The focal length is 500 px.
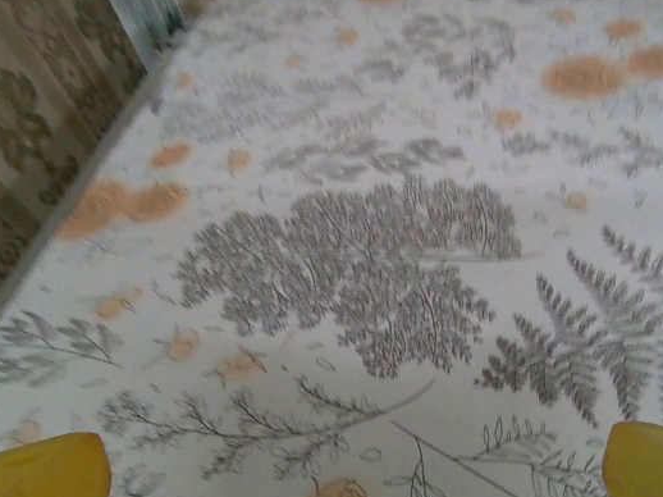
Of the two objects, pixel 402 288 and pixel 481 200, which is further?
pixel 481 200

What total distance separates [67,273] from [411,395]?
0.183m

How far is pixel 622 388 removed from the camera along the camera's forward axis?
0.162 m

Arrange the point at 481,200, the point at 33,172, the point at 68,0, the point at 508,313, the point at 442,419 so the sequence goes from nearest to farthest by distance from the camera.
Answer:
the point at 442,419, the point at 508,313, the point at 481,200, the point at 33,172, the point at 68,0

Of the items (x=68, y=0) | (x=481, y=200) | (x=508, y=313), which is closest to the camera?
(x=508, y=313)

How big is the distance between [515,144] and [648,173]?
2.39 inches

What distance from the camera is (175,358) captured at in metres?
0.206

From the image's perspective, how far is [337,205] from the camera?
24.5 centimetres

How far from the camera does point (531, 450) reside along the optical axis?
155 mm

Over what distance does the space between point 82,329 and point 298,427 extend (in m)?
0.116

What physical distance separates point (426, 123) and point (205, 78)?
167 mm

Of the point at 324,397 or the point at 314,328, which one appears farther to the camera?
the point at 314,328

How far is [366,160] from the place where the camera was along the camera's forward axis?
0.859 ft

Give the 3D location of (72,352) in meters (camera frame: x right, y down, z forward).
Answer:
(-0.114, 0.046, 0.218)

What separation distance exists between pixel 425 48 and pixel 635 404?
9.63 inches

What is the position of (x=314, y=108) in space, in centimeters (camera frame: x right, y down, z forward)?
(-1.0, -8.4, 30.2)

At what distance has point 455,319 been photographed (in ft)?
0.628

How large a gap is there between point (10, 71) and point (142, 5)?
149 mm

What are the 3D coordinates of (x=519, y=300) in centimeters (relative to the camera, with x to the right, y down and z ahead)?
(7.3, 2.0, 19.1)

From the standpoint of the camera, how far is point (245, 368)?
7.72 inches

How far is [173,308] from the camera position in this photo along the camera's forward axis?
22.4 cm

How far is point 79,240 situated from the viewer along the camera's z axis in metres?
0.266

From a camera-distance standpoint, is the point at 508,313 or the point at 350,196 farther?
the point at 350,196
